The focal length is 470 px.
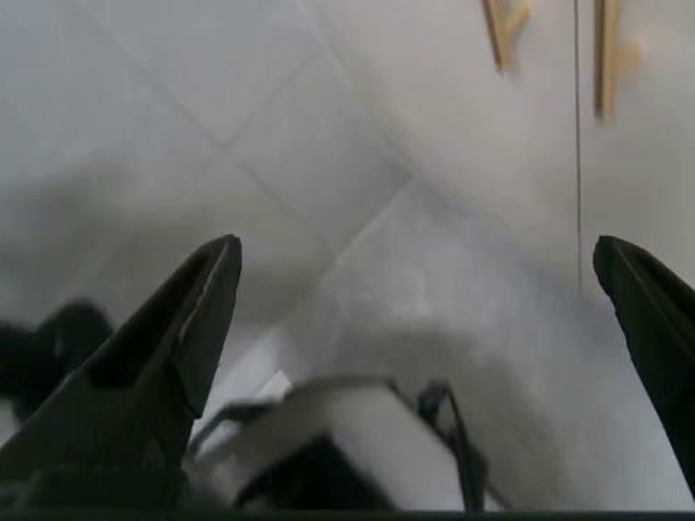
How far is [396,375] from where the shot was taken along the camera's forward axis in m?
0.88

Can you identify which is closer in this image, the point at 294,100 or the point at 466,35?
the point at 466,35

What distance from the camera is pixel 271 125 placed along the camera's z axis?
2.427 feet

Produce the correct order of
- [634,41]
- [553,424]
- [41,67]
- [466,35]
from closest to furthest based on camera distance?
[634,41], [466,35], [41,67], [553,424]

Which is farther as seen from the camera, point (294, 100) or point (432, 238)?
point (432, 238)

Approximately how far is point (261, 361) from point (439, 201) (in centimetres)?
51.3

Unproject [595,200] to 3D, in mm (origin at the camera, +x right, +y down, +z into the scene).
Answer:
(241, -59, 442)

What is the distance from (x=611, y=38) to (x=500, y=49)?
0.319 ft

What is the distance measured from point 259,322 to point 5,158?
1.806ft

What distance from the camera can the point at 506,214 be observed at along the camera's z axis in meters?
0.68

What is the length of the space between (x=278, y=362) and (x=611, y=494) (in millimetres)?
656

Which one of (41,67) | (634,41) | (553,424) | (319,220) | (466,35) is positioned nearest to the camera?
(634,41)

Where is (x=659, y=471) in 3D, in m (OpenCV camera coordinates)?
(0.446, 0.302, 0.641)

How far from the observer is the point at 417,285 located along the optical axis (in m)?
0.93

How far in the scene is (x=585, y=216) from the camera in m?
0.48

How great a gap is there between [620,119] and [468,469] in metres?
0.53

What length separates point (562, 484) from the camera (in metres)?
0.70

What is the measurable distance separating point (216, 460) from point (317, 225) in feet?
1.47

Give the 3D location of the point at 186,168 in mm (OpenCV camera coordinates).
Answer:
(-235, -134, 709)

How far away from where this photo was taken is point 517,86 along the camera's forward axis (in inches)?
15.40

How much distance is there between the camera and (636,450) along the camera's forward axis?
2.173 feet

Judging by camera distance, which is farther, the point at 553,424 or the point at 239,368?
the point at 239,368

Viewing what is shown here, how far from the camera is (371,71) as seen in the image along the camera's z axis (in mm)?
638
